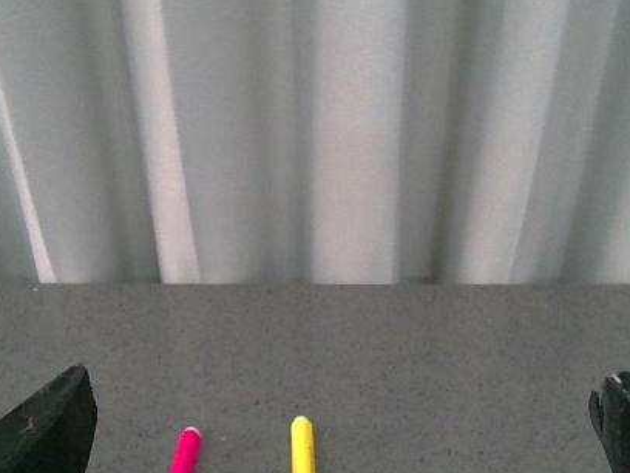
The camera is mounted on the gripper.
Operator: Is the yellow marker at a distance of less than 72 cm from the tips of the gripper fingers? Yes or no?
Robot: yes
